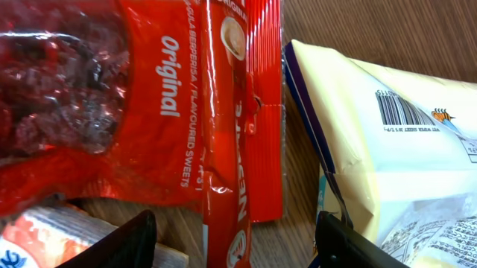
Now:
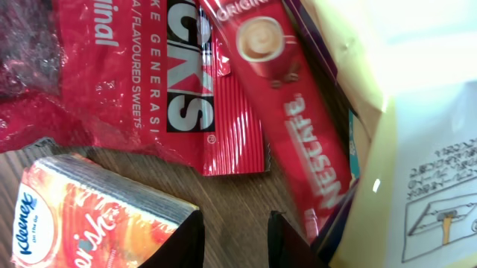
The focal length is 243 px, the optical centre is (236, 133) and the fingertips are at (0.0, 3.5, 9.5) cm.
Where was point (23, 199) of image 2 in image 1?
[4, 258]
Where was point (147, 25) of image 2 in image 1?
[202, 98]
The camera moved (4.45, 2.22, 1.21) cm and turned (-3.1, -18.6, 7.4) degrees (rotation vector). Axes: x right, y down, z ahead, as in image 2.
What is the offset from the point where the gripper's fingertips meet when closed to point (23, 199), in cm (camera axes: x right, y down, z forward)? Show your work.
Same point in image 1: (4, 258)
Lens distortion: small
Without the rotation = (4, 258) rotated by (3.1, 18.6, -7.4) degrees = (138, 238)
Parallax in x = 138 - 23 = 115 px
Pixels from centre = 138 - 236 = -98 px
Depth = (focal length · move right - pixels from centre · move ahead) / parallax = (243 · 4.45 - (-98) · 1.21) / 115 = (1081.35 - (-118.58)) / 115 = 1199.93 / 115 = 10.4 cm
Right of the camera = (x - centre x) · depth / focal length = (23 - 236) · 10.4 / 243 = -9.1 cm
Down from the camera = (y - centre y) · depth / focal length = (199 - 133) · 10.4 / 243 = 2.8 cm
From the fingertips = (right, down, depth) - fingertips = (-9.1, 2.8, 10.4) - (0.0, 3.5, 9.5) = (-9.1, -0.7, 0.9) cm
Would closing now pinch that exact spot? no
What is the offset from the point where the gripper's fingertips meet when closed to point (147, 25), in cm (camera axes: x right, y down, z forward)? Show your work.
Same point in image 1: (202, 98)
Lens distortion: small
Without the rotation = (202, 98) rotated by (3.1, 18.6, -7.4) degrees = (276, 84)
Parallax in x = 276 - 147 = 129 px
Pixels from centre = 276 - 236 = 40 px
Depth = (focal length · move right - pixels from centre · move ahead) / parallax = (243 · 4.45 - 40 · 1.21) / 129 = (1081.35 - 48.4) / 129 = 1032.95 / 129 = 8.0 cm
Right of the camera = (x - centre x) · depth / focal length = (147 - 236) · 8.0 / 243 = -2.9 cm
Down from the camera = (y - centre y) · depth / focal length = (25 - 133) · 8.0 / 243 = -3.6 cm
From the fingertips = (right, down, depth) - fingertips = (-2.9, -3.6, 8.0) - (0.0, 3.5, 9.5) = (-2.9, -7.1, -1.5) cm
Would closing now pinch that exact spot? no
